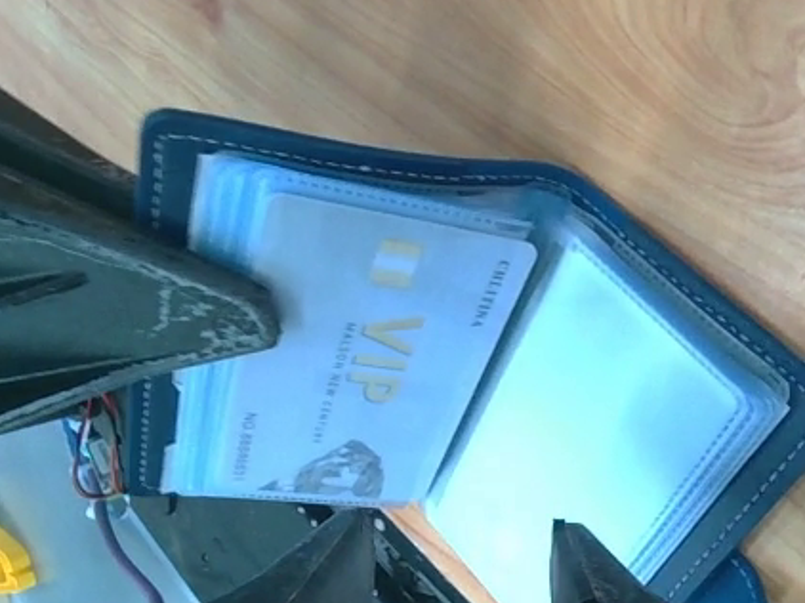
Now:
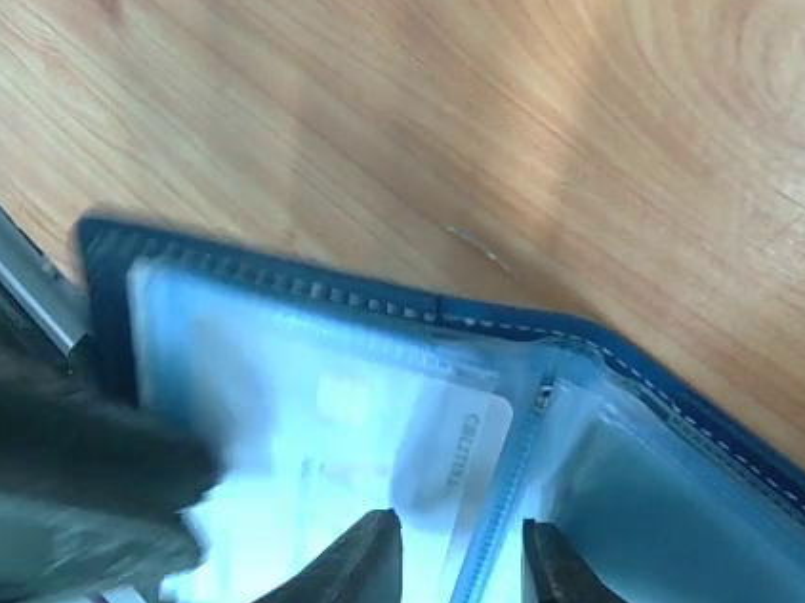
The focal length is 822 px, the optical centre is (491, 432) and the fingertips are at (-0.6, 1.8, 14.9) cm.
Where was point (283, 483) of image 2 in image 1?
[327, 348]
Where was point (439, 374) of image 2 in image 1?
[475, 228]
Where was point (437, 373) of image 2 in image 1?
[473, 226]
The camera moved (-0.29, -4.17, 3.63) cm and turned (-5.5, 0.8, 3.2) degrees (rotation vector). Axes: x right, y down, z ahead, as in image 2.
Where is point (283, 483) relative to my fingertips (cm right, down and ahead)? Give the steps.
Match in image 1: (327, 348)
Lens distortion: small
Without the rotation = (327, 348) rotated by (5.5, -0.8, -3.2) degrees = (306, 277)
Disparity in y = 277 - 483 = -206 px
Pixels from centre = 277 - 432 = -155 px
Depth = (focal length * move down - pixels from centre * move ahead) / disparity = (822 * (-4.17) - (-155) * 3.63) / (-206) = (-3427.74 - (-562.65)) / (-206) = -2865.09 / (-206) = 13.9 cm
Right of the camera = (x - centre x) * depth / focal length = (283 - 491) * 13.9 / 822 = -3.5 cm
Down from the camera = (y - centre y) * depth / focal length = (483 - 432) * 13.9 / 822 = 0.9 cm
Offset = (right, down, depth) - fingertips = (-3.5, 0.9, 13.9) - (-0.6, 1.8, 14.9) = (-2.9, -0.9, -1.0) cm
Between the fingers? maybe
